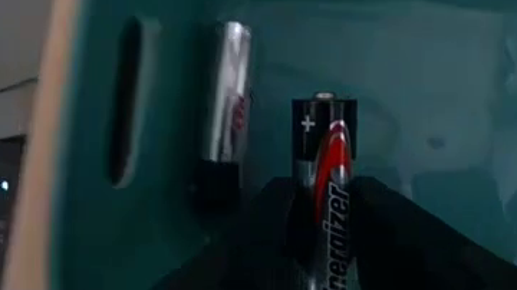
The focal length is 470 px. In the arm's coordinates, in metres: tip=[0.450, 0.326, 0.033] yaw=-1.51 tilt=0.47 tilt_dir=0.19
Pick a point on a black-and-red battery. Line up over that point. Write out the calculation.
Black-and-red battery: pixel (329, 214)
Going straight down, the gripper lands at: (318, 198)
Offset right in the picture ≈ 0.002 m
Offset up in the picture ≈ -0.002 m
Picture right, in the arm's axes = (cos(yaw), sin(yaw)) = (cos(-1.51), sin(-1.51)) = (0.061, -0.998)
Picture up, in the arm's axes = (-sin(yaw), cos(yaw)) = (0.998, 0.061)
Move = offset right × picture right + offset up × picture up = 0.002 × (0.061, -0.998) + (-0.002) × (0.998, 0.061) = (-0.002, -0.002) m
New position = tip + move = (0.450, 0.326) + (-0.002, -0.002) = (0.448, 0.324) m
Length of the move = √((-0.002)² + (-0.002)²) = 0.003 m
Lined up before moving (within 0.02 m)? 0.003 < 0.02, so yes
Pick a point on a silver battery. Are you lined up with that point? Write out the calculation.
Silver battery: pixel (227, 114)
Going straight down, the gripper lands at: (318, 198)
Offset right in the picture ≈ -0.020 m
Offset up in the picture ≈ 0.019 m
Picture right, in the arm's axes = (cos(yaw), sin(yaw)) = (cos(-1.51), sin(-1.51)) = (0.061, -0.998)
Picture up, in the arm's axes = (-sin(yaw), cos(yaw)) = (0.998, 0.061)
Move = offset right × picture right + offset up × picture up = -0.020 × (0.061, -0.998) + 0.019 × (0.998, 0.061) = (0.018, 0.021) m
New position = tip + move = (0.450, 0.326) + (0.018, 0.021) = (0.468, 0.347) m
Length of the move = √(0.018² + 0.021²) = 0.028 m
Lined up (within 0.02 m)? 0.028 ≥ 0.02, so no
